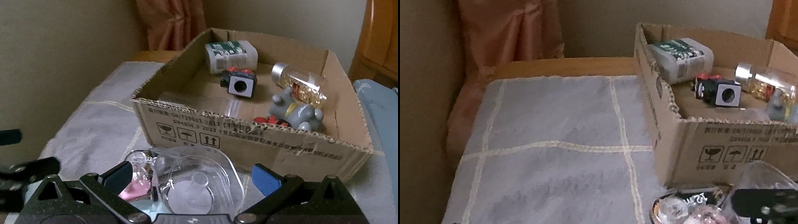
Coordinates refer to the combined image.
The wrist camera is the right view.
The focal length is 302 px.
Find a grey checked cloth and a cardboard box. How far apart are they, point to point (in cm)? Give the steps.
Grey checked cloth: at (553, 168), depth ~ 27.9 cm
Cardboard box: at (747, 143), depth ~ 21.9 cm
Offset in the image plane ~ 16.5 cm
Depth offset = 27.9 - 21.9 = 6.0 cm
Total distance = sqrt(offset in the image plane**2 + depth offset**2) = sqrt(16.5**2 + 6.0**2) = 17.6 cm
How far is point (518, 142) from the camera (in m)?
0.308
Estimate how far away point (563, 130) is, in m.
0.317
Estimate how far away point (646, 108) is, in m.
0.322
